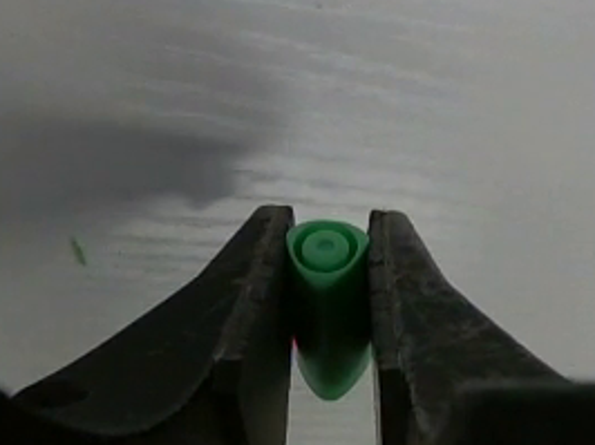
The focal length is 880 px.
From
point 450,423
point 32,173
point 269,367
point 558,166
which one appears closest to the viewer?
point 450,423

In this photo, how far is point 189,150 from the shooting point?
15.9 cm

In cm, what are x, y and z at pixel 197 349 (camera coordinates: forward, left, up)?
(8.8, 1.0, -1.2)

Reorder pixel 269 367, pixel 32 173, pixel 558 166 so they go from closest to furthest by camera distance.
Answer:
1. pixel 269 367
2. pixel 32 173
3. pixel 558 166

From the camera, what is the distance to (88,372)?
83 mm

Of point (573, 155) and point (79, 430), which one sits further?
point (573, 155)

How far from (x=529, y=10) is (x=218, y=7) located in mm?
65

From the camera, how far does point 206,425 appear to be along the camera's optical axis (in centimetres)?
7.1

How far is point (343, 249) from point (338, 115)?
0.157 ft

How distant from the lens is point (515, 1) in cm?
17.1

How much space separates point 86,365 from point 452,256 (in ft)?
0.390

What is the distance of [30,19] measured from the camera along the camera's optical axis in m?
0.140

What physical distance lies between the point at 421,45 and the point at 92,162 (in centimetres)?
6.5

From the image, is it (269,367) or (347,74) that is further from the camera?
(347,74)

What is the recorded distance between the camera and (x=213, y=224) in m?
0.167

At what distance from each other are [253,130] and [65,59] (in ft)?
0.118

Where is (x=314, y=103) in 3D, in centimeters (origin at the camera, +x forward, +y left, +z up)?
(16.4, -0.3, 2.2)

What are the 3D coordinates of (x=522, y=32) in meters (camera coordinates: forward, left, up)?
(0.174, -0.046, 0.039)

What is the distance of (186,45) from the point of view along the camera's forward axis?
0.151m

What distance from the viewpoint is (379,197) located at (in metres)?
0.178

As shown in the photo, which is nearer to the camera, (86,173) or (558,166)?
(86,173)

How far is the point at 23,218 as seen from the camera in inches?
6.02

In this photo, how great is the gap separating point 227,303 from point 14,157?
0.064 meters
